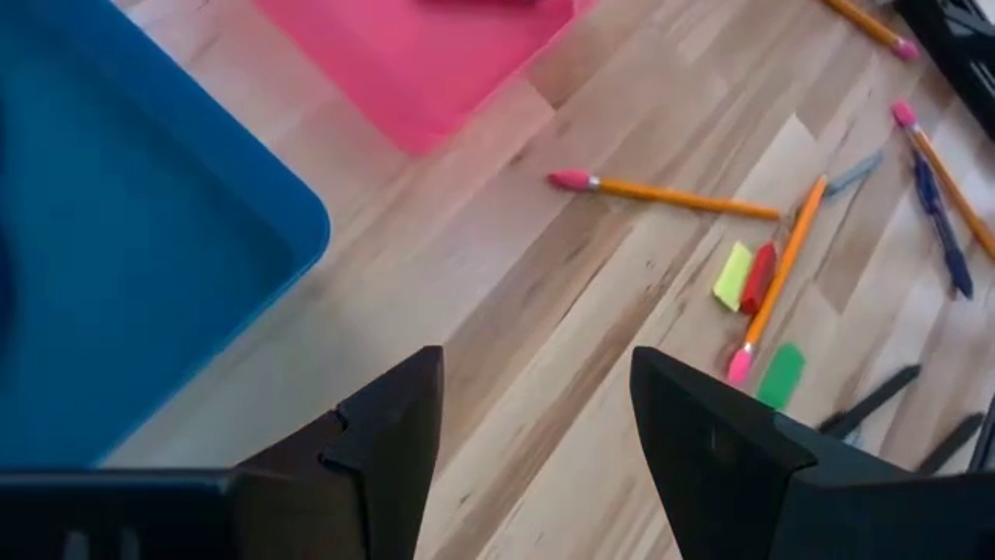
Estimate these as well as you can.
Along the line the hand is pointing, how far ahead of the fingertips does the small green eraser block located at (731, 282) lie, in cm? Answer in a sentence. The approach depth from the fingertips to the small green eraser block located at (731, 282) is about 23.2 centimeters.
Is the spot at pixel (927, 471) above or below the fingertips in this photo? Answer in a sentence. In the photo, the spot at pixel (927, 471) is below the fingertips.
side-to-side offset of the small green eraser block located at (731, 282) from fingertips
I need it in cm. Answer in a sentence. Lining my fingers up with the small green eraser block located at (731, 282) takes a sideways move of 14.9 centimeters right.
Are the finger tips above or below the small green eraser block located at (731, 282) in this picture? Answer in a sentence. In the picture, the finger tips are below the small green eraser block located at (731, 282).
